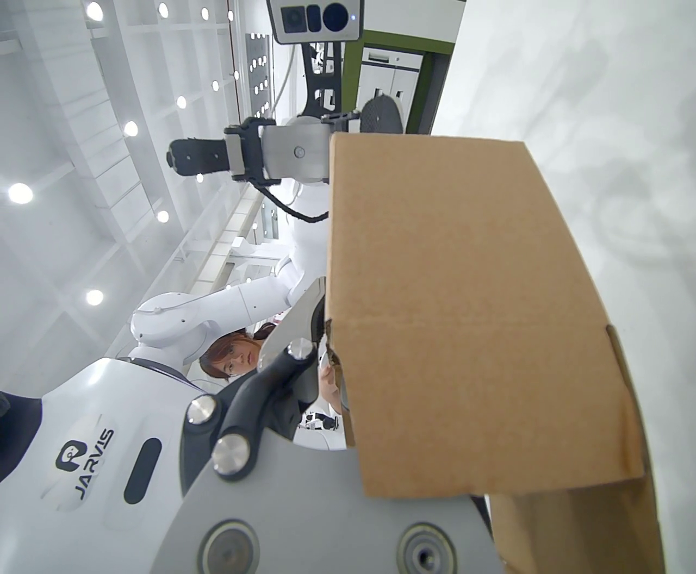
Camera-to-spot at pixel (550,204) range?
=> 8.8 cm
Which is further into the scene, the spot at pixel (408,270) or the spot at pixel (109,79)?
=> the spot at pixel (109,79)
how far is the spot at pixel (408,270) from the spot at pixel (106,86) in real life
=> 571.0 cm
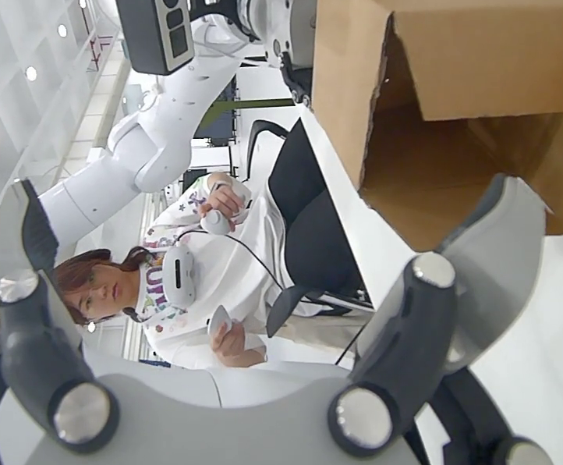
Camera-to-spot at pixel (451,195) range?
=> 17.0 cm
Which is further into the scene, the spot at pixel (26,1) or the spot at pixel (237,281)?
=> the spot at pixel (26,1)
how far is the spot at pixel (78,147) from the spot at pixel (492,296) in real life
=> 655.3 cm
